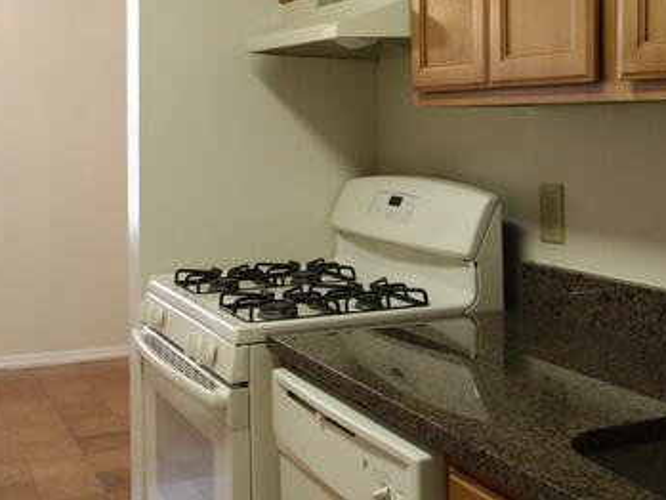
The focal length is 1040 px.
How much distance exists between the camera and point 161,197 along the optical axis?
269cm

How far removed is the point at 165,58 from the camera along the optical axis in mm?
2672

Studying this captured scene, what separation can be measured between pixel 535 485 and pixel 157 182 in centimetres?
163

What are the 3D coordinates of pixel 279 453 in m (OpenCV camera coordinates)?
(-0.11, 0.42, 2.14)

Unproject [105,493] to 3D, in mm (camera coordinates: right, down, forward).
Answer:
(-810, 867, 3689)

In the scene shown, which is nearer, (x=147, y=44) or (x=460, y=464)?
(x=460, y=464)

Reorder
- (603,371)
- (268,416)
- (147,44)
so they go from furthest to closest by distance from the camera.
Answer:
(147,44), (268,416), (603,371)

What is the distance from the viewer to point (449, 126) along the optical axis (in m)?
2.66

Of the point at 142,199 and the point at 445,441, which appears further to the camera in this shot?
the point at 142,199

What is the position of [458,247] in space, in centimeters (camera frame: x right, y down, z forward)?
(27, -1, 230)

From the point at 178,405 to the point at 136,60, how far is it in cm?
90

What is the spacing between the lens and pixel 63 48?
216 inches

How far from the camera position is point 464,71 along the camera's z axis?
2033 millimetres

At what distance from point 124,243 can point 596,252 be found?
3.91 metres

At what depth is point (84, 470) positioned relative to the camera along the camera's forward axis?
3933 millimetres

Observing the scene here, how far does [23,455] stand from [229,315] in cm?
227

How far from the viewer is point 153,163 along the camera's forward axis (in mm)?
2676

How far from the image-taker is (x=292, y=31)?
7.90 ft

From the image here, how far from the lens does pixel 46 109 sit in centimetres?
546

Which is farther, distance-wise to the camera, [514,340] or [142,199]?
[142,199]

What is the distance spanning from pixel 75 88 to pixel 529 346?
409 centimetres

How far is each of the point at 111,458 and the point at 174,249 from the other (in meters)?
1.65

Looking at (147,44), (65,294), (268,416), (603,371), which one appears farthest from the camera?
(65,294)
